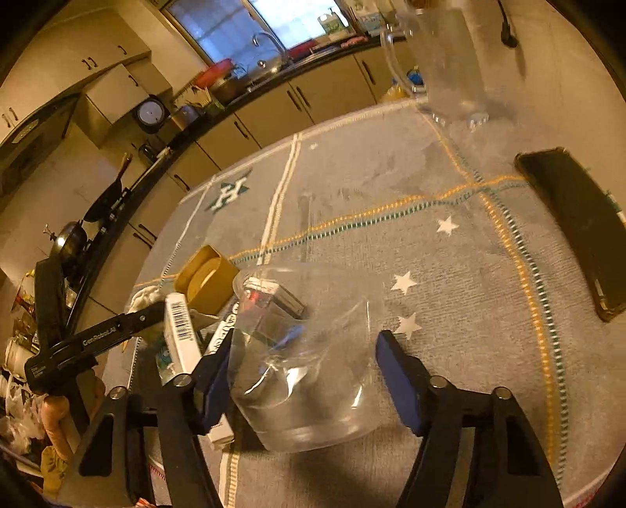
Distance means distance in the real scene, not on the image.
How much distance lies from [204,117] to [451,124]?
5.367 feet

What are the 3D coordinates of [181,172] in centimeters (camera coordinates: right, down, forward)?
(-75.2, -57.6, 119.0)

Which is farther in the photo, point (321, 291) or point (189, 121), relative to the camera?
point (189, 121)

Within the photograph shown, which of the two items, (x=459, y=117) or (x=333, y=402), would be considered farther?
(x=459, y=117)

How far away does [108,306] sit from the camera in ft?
2.401

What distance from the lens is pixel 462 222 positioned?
14.8 centimetres

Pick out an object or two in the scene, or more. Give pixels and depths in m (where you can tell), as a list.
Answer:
- black phone (579, 227)
- small box (270, 301): 0.149 m
- clear plastic container (309, 371)
- clear glass jug (442, 63)

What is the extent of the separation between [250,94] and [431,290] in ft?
4.671

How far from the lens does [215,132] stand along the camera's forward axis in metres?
1.238

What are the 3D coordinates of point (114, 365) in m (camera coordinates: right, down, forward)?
(-0.323, 0.161, 0.274)

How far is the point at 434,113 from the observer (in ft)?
0.764

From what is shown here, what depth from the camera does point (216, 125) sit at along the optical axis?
1197 millimetres

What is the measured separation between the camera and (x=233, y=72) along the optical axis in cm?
120.5

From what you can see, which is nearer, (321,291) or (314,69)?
(321,291)

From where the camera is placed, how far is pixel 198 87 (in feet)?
4.128

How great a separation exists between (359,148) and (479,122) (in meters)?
0.164

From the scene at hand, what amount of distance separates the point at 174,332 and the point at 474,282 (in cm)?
19.7

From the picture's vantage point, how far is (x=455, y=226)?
14.9cm
